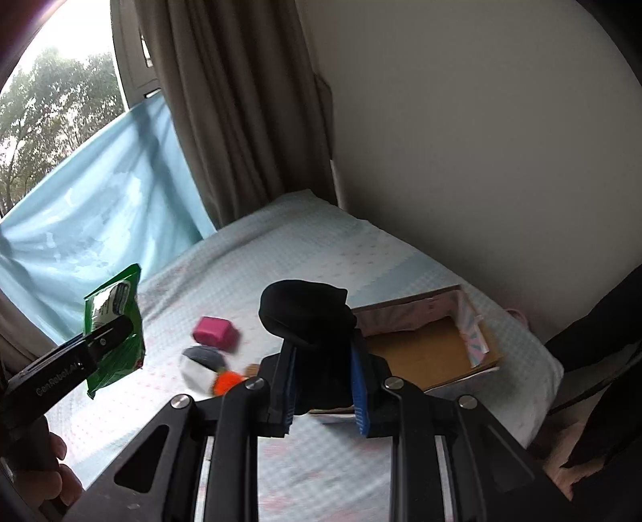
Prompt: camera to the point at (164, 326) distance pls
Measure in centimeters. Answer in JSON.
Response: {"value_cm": 59.6}

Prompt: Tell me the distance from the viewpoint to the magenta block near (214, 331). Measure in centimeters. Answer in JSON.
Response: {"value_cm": 51.5}

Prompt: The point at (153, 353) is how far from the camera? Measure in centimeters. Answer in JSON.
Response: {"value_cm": 53.3}

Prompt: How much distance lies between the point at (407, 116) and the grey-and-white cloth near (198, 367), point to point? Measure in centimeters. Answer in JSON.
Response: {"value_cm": 81.2}

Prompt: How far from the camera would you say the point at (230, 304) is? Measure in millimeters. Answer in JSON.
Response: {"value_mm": 612}

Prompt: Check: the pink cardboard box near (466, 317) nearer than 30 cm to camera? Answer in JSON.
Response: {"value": false}

